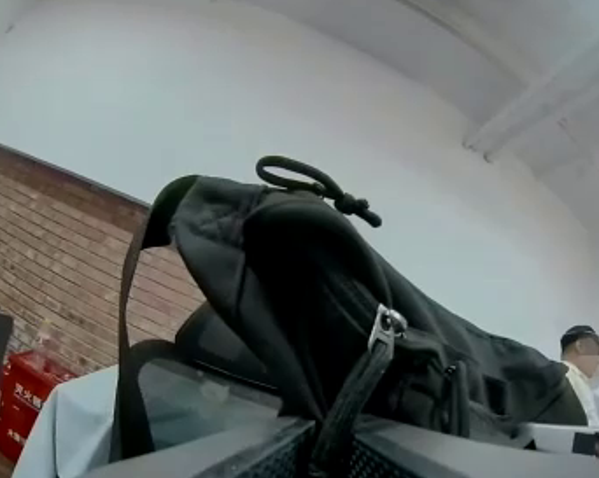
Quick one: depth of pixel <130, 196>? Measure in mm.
1118 mm

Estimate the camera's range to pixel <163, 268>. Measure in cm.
116.9 cm

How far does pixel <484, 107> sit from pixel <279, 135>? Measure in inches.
58.4 in

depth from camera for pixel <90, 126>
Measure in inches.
46.0 in

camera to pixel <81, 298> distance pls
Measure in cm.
104.5 cm

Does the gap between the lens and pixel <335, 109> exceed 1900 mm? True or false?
false

